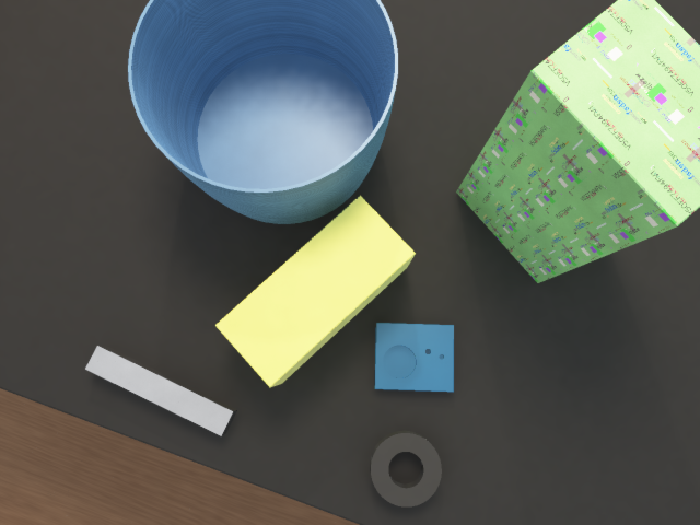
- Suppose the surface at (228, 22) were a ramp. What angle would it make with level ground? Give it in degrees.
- 85 deg.
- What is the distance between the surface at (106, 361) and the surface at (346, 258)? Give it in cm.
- 24.8 cm.
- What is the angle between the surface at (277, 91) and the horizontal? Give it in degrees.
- 0 deg.
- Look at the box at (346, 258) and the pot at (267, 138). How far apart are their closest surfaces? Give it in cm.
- 1.2 cm.
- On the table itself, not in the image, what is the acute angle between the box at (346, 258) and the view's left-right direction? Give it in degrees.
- 43 deg.
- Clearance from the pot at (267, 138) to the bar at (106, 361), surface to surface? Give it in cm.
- 16.9 cm.
